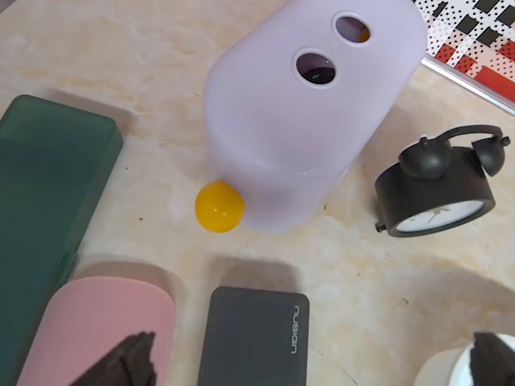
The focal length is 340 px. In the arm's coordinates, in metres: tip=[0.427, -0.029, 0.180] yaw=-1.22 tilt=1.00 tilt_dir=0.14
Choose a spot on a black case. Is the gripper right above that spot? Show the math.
Black case: at (254, 384)
Spot straight below the gripper: (237, 354)
Gap right in the picture ≈ 0.011 m
Gap up in the picture ≈ -0.016 m
Picture right, in the arm's axes = (cos(yaw), sin(yaw)) = (cos(-1.22), sin(-1.22)) = (0.344, -0.939)
Picture up, in the arm's axes = (-sin(yaw), cos(yaw)) = (0.939, 0.344)
Move = gap right × picture right + gap up × picture up = 0.011 × (0.344, -0.939) + (-0.016) × (0.939, 0.344) = (-0.011, -0.016) m
Target = tip + move = (0.427, -0.029) + (-0.011, -0.016) = (0.416, -0.045) m
Length of the move = √((-0.011)² + (-0.016)²) = 0.019 m
Lined up (within 0.02 m)? 0.019 < 0.02, so yes
